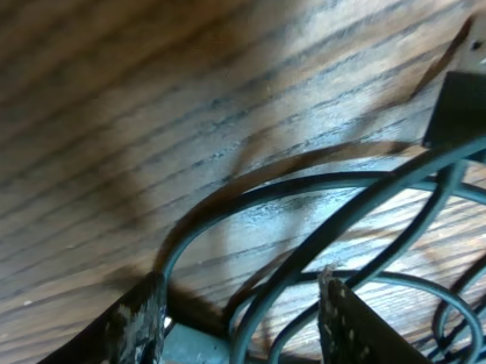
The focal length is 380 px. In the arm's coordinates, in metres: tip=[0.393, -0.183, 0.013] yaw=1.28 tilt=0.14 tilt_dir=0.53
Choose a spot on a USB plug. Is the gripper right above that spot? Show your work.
USB plug: pixel (484, 88)
Spot straight below the gripper: (238, 239)
Error right in the image ≈ 0.053 m
Error up in the image ≈ 0.048 m
Image right, in the arm's axes = (cos(yaw), sin(yaw)) = (cos(1.28), sin(1.28)) = (0.287, 0.958)
Image up, in the arm's axes = (-sin(yaw), cos(yaw)) = (-0.958, 0.287)
Move = error right × image right + error up × image up = 0.053 × (0.287, 0.958) + 0.048 × (-0.958, 0.287) = (-0.031, 0.065) m
New position = tip + move = (0.393, -0.183) + (-0.031, 0.065) = (0.362, -0.118) m
Length of the move = √((-0.031)² + 0.065²) = 0.072 m
Lined up (within 0.02 m)? 0.072 ≥ 0.02, so no
